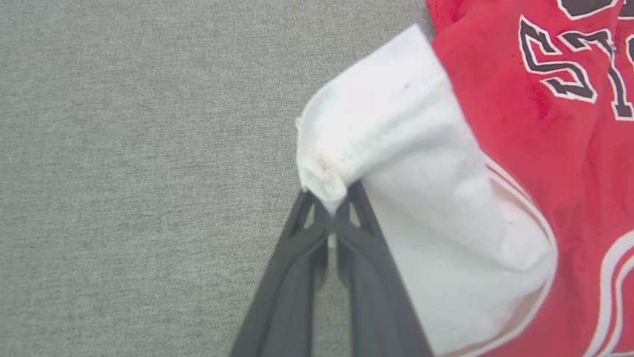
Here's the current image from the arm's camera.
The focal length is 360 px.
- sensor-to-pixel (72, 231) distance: 0.178 m.
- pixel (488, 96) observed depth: 0.189 m.
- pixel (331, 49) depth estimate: 0.210 m.
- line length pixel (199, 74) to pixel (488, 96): 0.162 m.
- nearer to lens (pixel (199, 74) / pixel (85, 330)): Pixel (85, 330).
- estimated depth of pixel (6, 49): 0.218 m.
